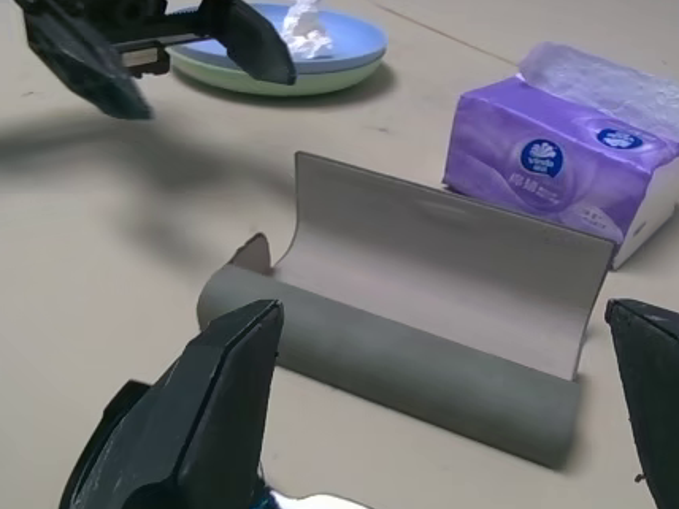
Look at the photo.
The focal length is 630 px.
Query: What's the distance to the spot at (x=332, y=346) from the camera position, in mm?
Result: The camera is separated from the spot at (x=332, y=346) by 244 millimeters.
Query: What's the distance to the spot at (x=643, y=262) from the camera position, in mm?
Result: The camera is separated from the spot at (x=643, y=262) by 343 millimeters.
Query: What's the distance to the spot at (x=11, y=382) from the camera position, in mm?
Result: The camera is separated from the spot at (x=11, y=382) by 238 millimeters.
